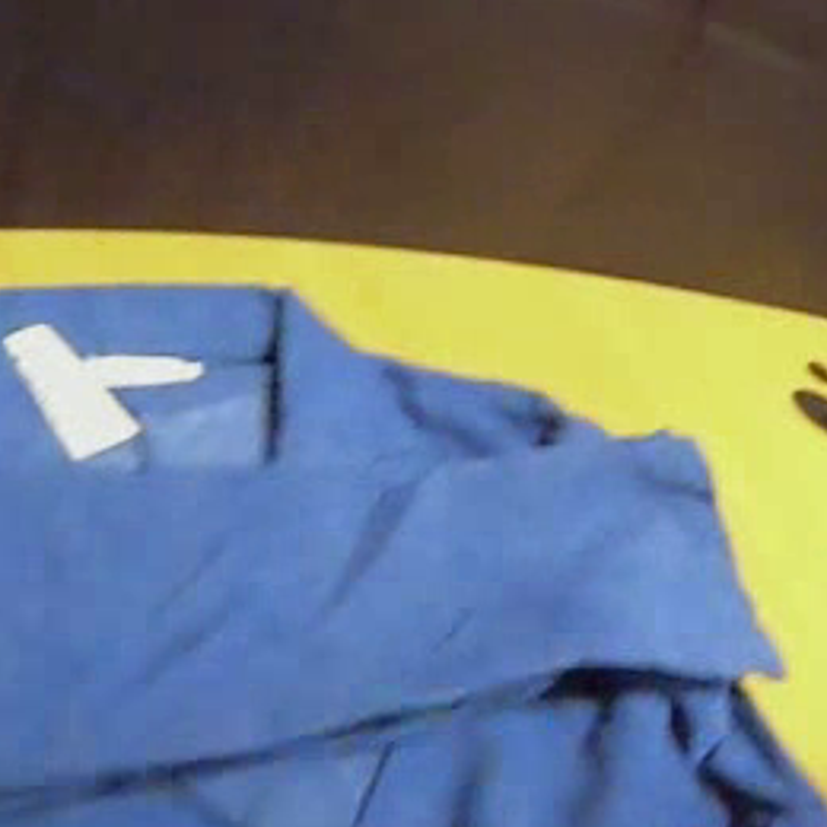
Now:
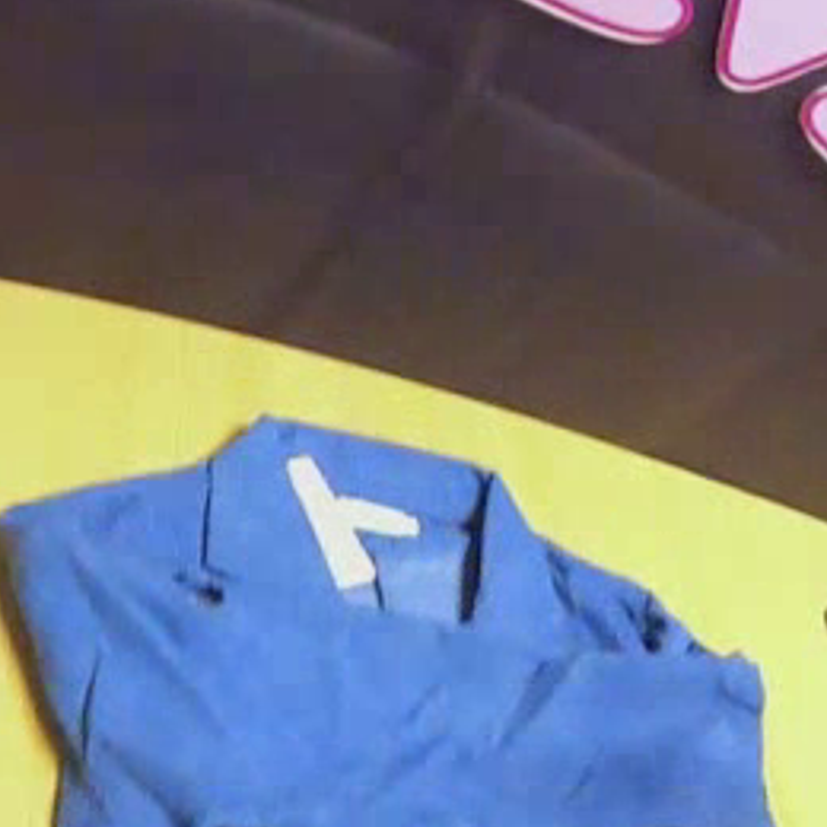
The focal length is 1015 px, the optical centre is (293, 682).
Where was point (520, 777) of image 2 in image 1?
[359, 638]
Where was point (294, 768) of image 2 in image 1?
out of view
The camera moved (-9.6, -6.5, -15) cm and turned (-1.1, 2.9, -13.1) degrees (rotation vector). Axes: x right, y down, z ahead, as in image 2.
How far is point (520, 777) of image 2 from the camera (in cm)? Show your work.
Same point in image 1: (359, 638)
Lens distortion: too large to triangulate
Depth by eye: about 46.4 cm
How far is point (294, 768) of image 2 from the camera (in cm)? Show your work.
Same point in image 1: out of view, so can't triangulate
Depth by eye: about 42.5 cm
